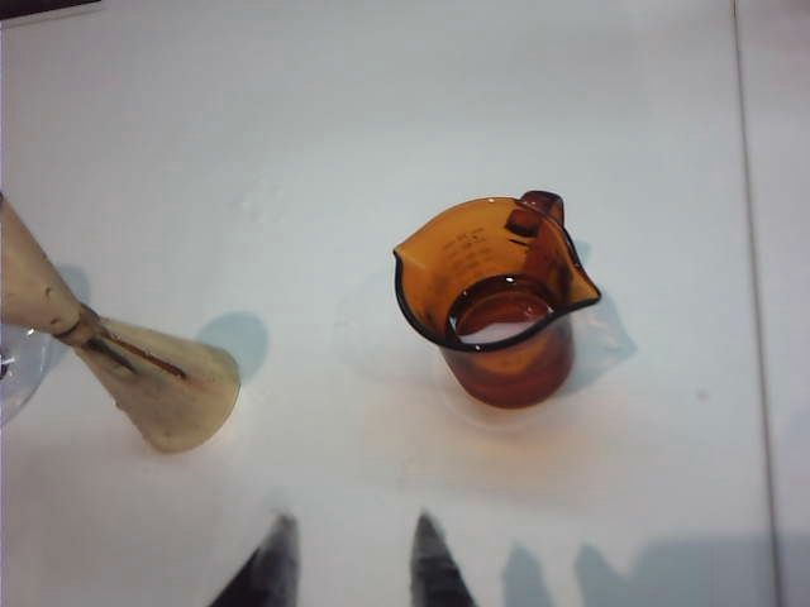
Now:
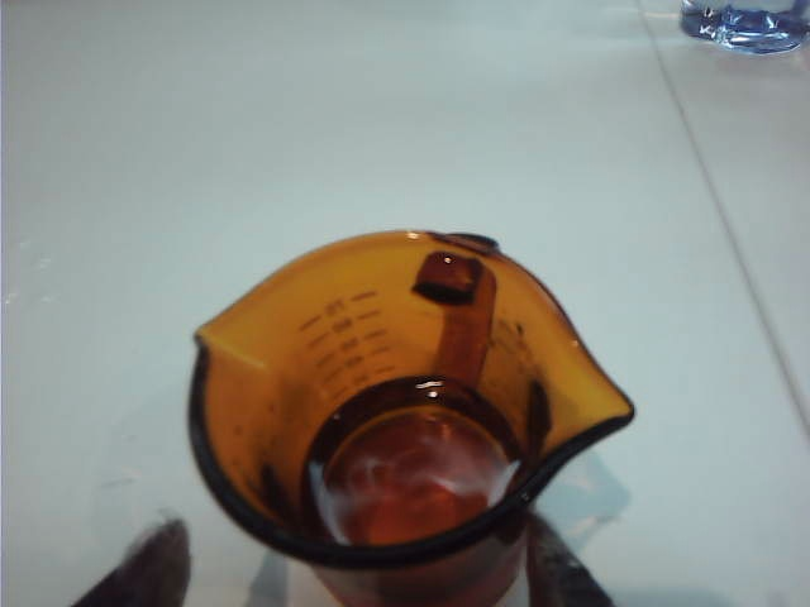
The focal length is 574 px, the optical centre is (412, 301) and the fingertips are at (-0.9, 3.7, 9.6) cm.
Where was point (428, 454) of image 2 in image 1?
[515, 315]
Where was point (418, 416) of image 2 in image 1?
[511, 299]
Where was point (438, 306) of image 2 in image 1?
[519, 237]
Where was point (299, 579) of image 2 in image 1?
[443, 378]
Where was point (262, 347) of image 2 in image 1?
[425, 257]
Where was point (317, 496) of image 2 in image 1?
[452, 336]
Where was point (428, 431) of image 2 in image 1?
[517, 304]
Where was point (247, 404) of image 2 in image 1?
[418, 285]
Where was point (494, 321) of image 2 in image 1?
[547, 247]
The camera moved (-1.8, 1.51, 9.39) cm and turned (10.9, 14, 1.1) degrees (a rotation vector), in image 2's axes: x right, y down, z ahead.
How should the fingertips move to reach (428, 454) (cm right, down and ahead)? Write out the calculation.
In image 1: (515, 315)
Lens distortion: small
Corrected for the turn = (515, 315) rotated by (-10.9, -14, -1.1) degrees = (375, 425)
Parallax in x = 375 − 428 = -53 px
Pixels from centre = 375 − 412 = -37 px
Depth = (focal length × move right − pixels from centre × move ahead) ÷ parallax = (574 × (-1.8) − (-37) × 9.39) ÷ (-53) = (-1033.2 − (-347.43)) ÷ (-53) = -685.77 ÷ (-53) = 12.9 cm
Right of the camera = (x − centre x) × depth ÷ focal length = (428 − 412) × 12.9 ÷ 574 = 0.4 cm
Down from the camera = (y − centre y) × depth ÷ focal length = (454 − 301) × 12.9 ÷ 574 = 3.4 cm
From the fingertips = (right, down, depth) − fingertips = (0.4, 3.4, 12.9) − (-0.9, 3.7, 9.6) = (1.3, -0.3, 3.3) cm
Between the fingers? no
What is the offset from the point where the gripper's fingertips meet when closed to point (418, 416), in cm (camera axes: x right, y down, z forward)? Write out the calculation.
In image 1: (511, 299)
Lens distortion: small
Corrected for the turn = (511, 299) rotated by (-10.9, -14, -1.1) degrees = (371, 409)
Parallax in x = 371 − 418 = -47 px
Pixels from centre = 371 − 412 = -41 px
Depth = (focal length × move right − pixels from centre × move ahead) ÷ parallax = (574 × (-1.8) − (-41) × 9.39) ÷ (-47) = (-1033.2 − (-384.99)) ÷ (-47) = -648.21 ÷ (-47) = 13.8 cm
Right of the camera = (x − centre x) × depth ÷ focal length = (418 − 412) × 13.8 ÷ 574 = 0.1 cm
Down from the camera = (y − centre y) × depth ÷ focal length = (416 − 301) × 13.8 ÷ 574 = 2.8 cm
From the fingertips = (right, down, depth) − fingertips = (0.1, 2.8, 13.8) − (-0.9, 3.7, 9.6) = (1.0, -0.9, 4.2) cm
Between the fingers? no
